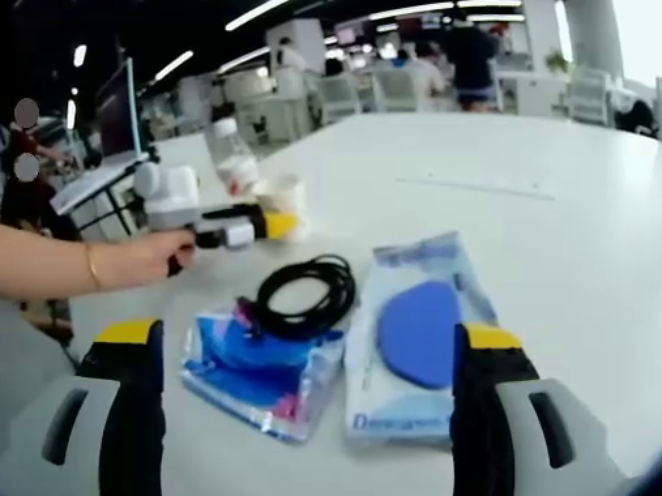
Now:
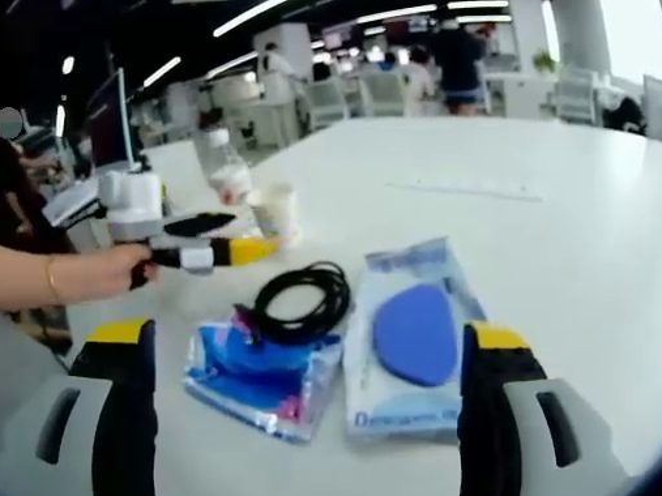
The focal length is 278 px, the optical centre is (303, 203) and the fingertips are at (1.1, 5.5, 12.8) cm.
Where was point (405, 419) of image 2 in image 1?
[407, 422]
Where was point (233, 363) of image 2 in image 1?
[231, 357]
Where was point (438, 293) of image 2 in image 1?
[447, 289]
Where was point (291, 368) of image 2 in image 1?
[290, 364]
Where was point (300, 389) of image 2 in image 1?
[298, 387]
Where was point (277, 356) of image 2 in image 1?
[277, 352]
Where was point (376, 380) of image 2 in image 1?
[379, 380]
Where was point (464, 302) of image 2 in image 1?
[474, 300]
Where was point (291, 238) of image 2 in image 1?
[299, 230]
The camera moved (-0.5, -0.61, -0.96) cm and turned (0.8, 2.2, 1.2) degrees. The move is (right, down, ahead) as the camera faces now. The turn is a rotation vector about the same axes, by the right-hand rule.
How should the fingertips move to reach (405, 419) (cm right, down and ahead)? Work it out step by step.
Match in image 1: (407, 422)
Lens distortion: too large to triangulate
Estimated depth ~ 13.4 cm
Right of the camera ~ 6.7 cm
Down from the camera ~ 14.3 cm
Offset = (right, down, depth) - fingertips = (6.7, 14.3, 13.4) - (1.1, 5.5, 12.8) = (5.6, 8.8, 0.6) cm
Would closing now pinch that exact spot? no
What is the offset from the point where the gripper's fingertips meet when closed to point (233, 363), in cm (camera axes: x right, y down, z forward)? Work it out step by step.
Match in image 1: (231, 357)
Lens distortion: too large to triangulate
Estimated depth ~ 20.8 cm
Right of the camera ~ -6.2 cm
Down from the camera ~ 14.0 cm
Offset = (right, down, depth) - fingertips = (-6.2, 14.0, 20.8) - (1.1, 5.5, 12.8) = (-7.3, 8.5, 8.0) cm
Would closing now pinch that exact spot? no
